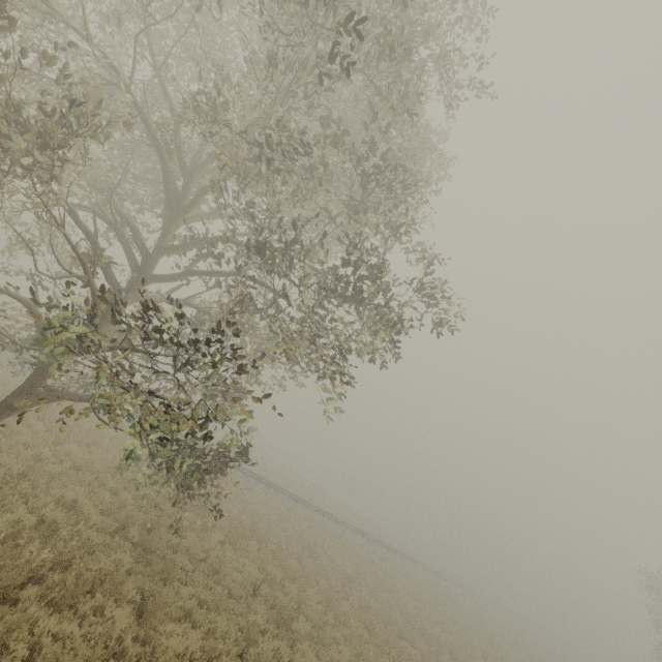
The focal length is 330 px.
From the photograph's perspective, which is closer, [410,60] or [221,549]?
[410,60]

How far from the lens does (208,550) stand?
457 inches

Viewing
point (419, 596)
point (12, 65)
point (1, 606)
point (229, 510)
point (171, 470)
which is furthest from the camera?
point (419, 596)

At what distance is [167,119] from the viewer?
972 cm

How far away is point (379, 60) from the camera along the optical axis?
629cm

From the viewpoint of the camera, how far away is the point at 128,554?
27.3 feet

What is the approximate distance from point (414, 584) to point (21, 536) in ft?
93.8

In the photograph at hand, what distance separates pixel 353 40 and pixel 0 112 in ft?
19.6

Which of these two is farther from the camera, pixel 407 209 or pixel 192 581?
pixel 192 581

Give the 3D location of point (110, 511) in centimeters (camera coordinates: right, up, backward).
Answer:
(-693, -566, -1038)

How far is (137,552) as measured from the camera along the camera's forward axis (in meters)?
8.93

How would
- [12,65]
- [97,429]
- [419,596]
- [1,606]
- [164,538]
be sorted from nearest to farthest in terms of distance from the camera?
[1,606] < [12,65] < [164,538] < [97,429] < [419,596]

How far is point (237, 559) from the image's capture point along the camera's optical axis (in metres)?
12.5

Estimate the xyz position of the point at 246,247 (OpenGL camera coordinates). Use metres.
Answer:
(-1.89, 1.86, -7.40)

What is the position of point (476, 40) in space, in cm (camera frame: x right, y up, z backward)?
(314, 627, -715)

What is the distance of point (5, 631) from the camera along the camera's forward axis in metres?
5.12

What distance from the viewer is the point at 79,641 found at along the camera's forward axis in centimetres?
557

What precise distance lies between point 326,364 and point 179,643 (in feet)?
20.9

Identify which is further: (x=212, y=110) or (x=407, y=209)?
(x=212, y=110)

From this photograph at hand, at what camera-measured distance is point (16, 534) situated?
7258mm
